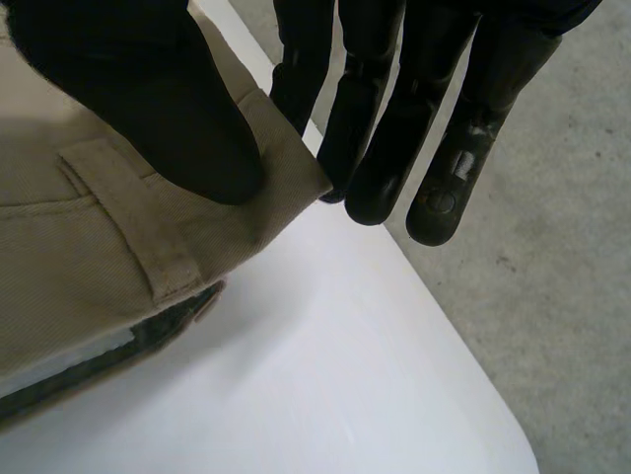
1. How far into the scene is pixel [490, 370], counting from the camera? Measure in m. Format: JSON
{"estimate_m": 0.542}
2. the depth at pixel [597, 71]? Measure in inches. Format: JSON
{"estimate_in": 17.4}
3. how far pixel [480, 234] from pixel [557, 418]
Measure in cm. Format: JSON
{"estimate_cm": 27.0}
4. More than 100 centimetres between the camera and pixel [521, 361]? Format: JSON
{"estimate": false}
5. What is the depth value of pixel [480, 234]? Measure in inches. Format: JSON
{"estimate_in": 20.4}
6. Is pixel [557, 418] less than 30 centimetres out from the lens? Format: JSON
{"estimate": false}
